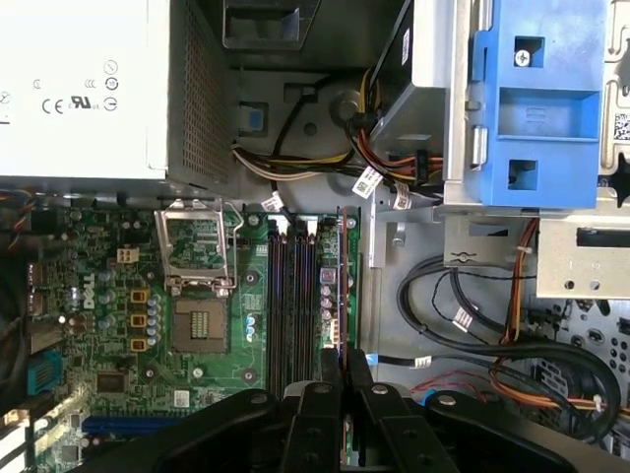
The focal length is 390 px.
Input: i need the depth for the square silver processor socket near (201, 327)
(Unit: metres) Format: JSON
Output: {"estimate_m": 0.293}
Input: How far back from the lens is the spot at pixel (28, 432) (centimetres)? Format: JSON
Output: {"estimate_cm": 29.2}
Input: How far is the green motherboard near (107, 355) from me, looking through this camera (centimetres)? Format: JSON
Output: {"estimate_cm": 29.4}
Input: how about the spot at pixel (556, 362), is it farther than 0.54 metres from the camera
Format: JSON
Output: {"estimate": false}
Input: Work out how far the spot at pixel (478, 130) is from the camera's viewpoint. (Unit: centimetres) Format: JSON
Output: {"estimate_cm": 14.2}
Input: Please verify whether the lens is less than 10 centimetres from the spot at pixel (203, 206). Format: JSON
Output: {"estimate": false}
